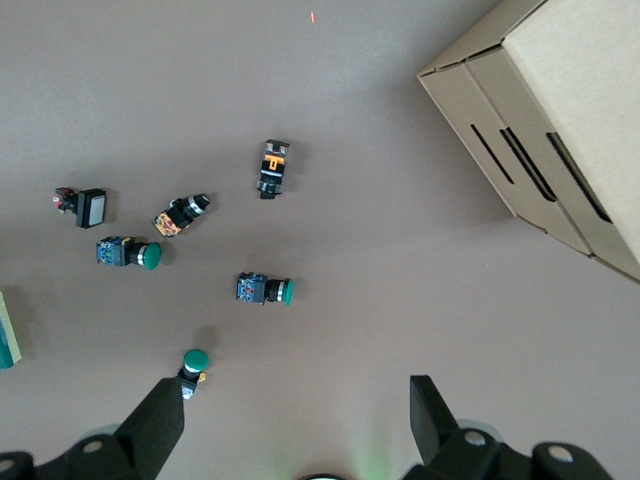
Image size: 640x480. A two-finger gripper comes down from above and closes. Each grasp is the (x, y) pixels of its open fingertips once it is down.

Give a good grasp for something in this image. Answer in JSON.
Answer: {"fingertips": [[255, 166], [291, 174]]}

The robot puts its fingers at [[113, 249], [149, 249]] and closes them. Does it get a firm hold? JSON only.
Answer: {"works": false, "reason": "too_narrow"}

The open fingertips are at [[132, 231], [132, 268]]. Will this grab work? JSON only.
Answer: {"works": true}

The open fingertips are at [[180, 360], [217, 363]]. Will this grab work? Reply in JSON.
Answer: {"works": true}

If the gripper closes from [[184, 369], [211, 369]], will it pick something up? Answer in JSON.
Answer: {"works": true}

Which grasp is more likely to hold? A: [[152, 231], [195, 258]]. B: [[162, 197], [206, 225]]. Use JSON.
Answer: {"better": "B", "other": "slips"}

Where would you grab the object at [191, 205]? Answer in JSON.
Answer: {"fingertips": [[169, 195], [199, 226]]}

